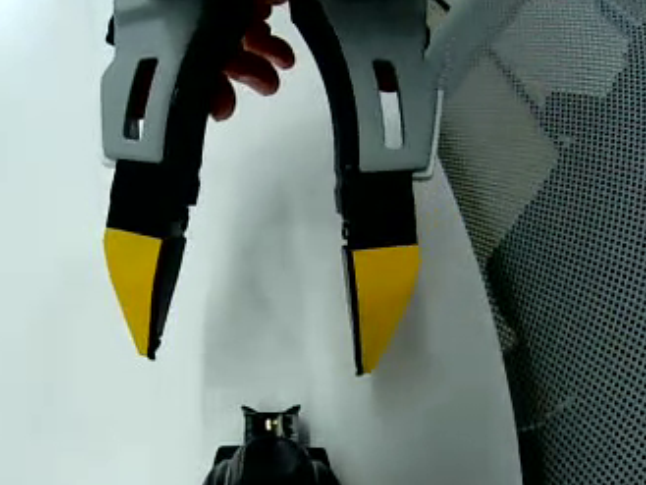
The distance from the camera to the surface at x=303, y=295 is 8.2 inches.
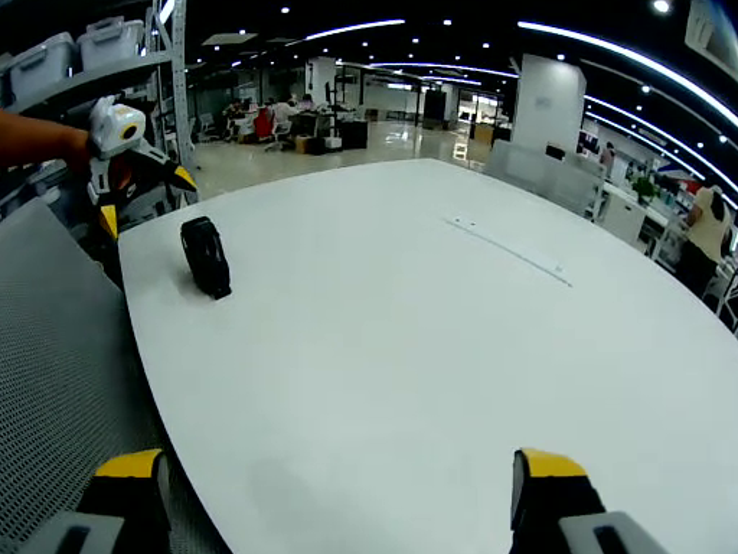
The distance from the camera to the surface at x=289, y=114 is 173.8 inches.
